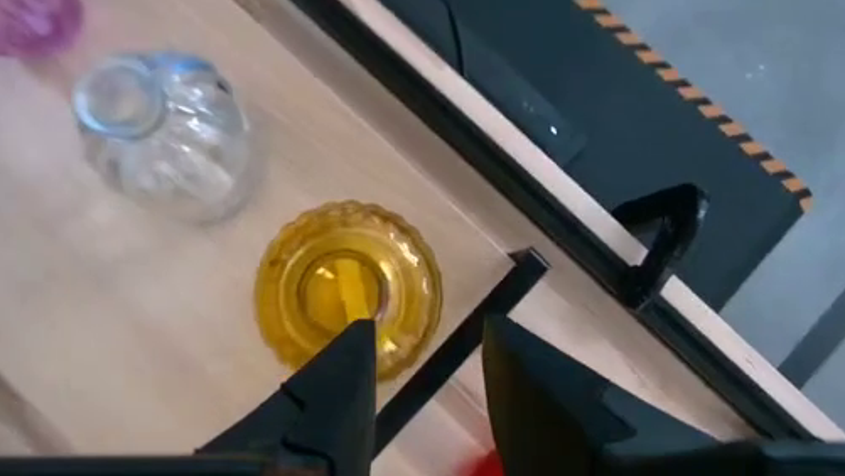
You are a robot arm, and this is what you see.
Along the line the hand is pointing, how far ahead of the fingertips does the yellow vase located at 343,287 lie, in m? 0.057 m
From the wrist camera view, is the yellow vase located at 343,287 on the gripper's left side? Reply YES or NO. YES
